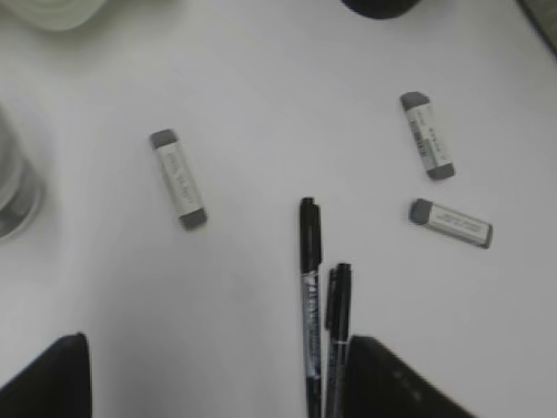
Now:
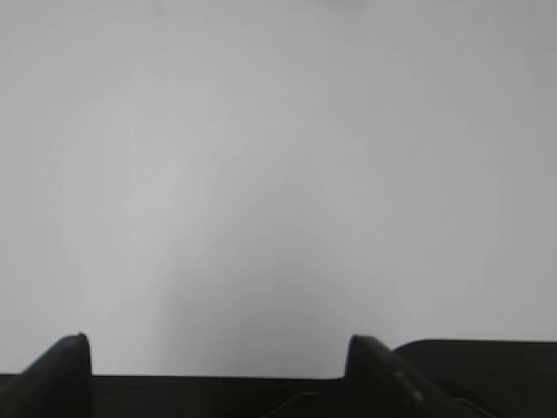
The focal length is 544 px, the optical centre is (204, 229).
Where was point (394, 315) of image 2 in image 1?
out of view
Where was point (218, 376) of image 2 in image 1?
out of view
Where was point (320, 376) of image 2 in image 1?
out of view
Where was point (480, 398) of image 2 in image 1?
out of view
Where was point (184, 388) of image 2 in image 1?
out of view
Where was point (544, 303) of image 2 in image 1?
out of view
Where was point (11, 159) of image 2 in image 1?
out of view
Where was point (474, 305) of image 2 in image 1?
out of view
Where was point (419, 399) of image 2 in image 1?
on the gripper
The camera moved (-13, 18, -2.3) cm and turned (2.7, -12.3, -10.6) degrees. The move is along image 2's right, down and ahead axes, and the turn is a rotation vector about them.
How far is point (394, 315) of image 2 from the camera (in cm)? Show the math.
In image 1: out of view, so can't triangulate
Estimated depth ~ 32.7 cm
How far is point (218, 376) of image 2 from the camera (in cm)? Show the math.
In image 1: out of view, so can't triangulate
Estimated depth ~ 32.1 cm
